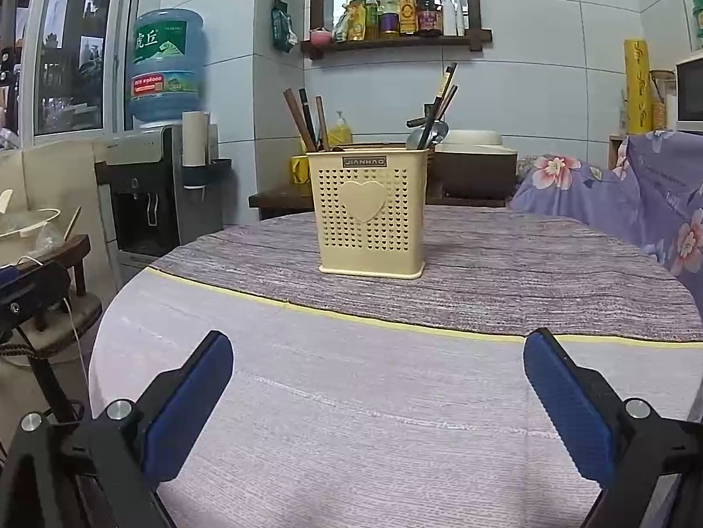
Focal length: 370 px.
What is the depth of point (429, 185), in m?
1.134
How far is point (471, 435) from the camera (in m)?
0.190
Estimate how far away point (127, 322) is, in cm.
32.0
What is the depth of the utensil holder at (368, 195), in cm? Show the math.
Physical size ~ 13.3 cm
Edges: (314, 210), (423, 214)
Size in pixels = sqrt((423 - 314)**2 + (214 - 210)**2) = 109 px
Depth = focal length * physical size / size in pixels = 370 * 13.3 / 109 = 45.1 cm
